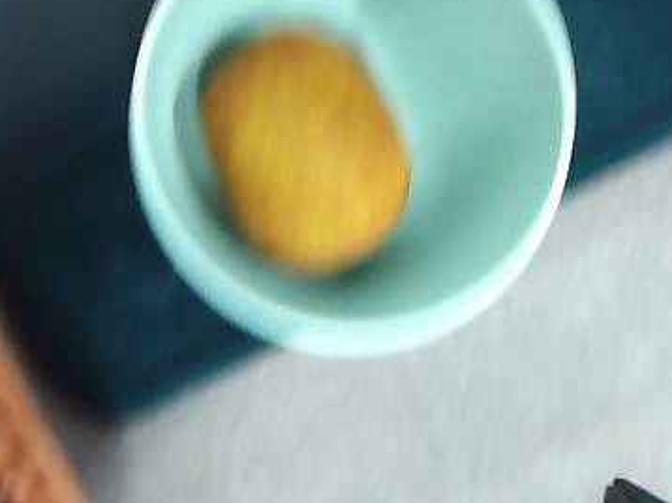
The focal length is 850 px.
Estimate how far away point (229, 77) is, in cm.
24.8
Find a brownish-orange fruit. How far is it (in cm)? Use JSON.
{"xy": [306, 151], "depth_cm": 24.2}
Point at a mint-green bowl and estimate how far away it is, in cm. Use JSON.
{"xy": [485, 40], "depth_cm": 25.6}
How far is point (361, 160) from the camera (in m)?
0.24
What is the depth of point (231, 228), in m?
0.26
